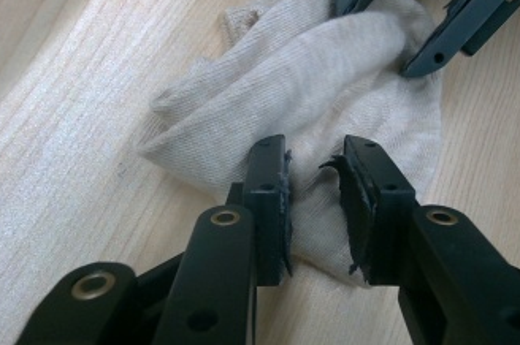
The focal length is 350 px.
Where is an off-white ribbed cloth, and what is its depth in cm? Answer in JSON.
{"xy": [305, 83], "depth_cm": 10.1}
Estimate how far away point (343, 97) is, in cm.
11.1
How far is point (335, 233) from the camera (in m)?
0.101
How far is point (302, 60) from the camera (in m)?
0.100
